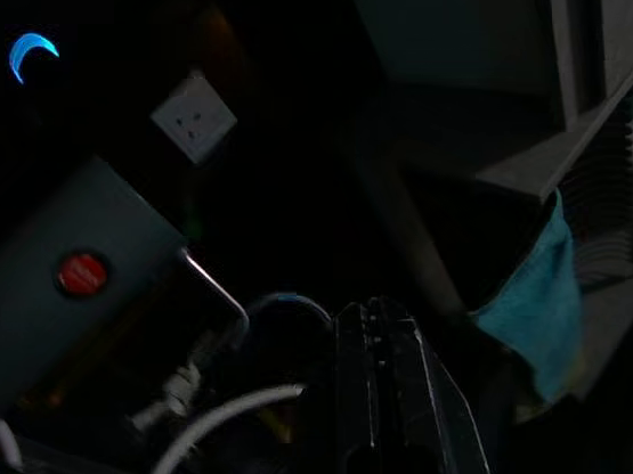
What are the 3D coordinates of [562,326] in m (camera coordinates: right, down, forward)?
(0.426, 0.155, 0.780)

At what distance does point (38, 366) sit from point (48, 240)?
0.12 metres

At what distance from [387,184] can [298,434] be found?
2.526 feet

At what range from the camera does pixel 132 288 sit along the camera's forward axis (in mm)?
450

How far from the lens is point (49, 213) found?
1.288 ft

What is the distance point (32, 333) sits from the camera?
15.88 inches

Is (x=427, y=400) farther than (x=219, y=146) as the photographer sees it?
No

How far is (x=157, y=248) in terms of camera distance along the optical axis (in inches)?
17.42

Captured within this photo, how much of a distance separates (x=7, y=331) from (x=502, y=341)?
0.64m

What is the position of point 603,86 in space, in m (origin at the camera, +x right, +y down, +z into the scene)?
(0.368, -0.193, 0.566)

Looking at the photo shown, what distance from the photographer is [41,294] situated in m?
0.39

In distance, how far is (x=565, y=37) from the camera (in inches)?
19.64

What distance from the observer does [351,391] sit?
7.6 centimetres

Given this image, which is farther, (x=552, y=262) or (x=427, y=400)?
(x=552, y=262)

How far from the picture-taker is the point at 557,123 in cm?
58.1

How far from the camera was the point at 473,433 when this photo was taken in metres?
0.07

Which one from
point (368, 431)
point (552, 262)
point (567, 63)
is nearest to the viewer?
point (368, 431)

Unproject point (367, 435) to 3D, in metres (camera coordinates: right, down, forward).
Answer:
(0.008, 0.029, 0.068)

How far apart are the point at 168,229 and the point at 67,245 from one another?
0.275ft

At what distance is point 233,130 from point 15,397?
39.5 centimetres

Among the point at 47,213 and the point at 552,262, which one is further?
the point at 552,262

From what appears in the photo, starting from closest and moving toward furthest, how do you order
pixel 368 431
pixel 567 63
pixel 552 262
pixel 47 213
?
pixel 368 431, pixel 47 213, pixel 567 63, pixel 552 262

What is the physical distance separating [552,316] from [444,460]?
0.79 metres
